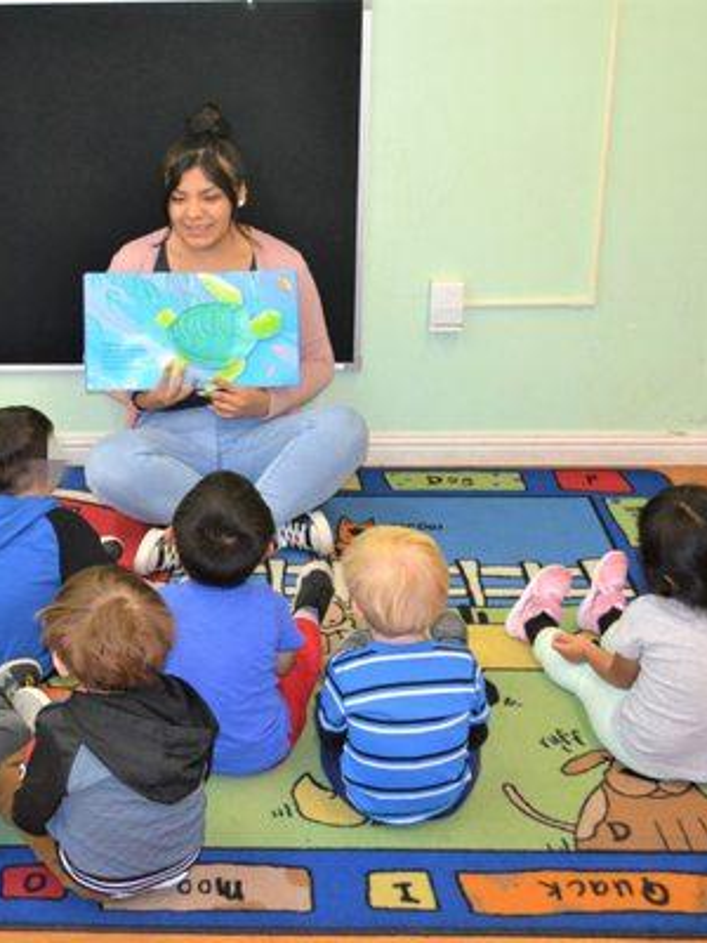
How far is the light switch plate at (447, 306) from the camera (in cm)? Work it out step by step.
Endpoints: (447, 279), (447, 333)
Physical size ≈ 14.8 cm
Size in the image = 333 - 279 = 54 px
Focal length ≈ 1540 px
Distance from the camera = focal length * physical size / size in the image = 1540 * 14.8 / 54 = 422.1 cm
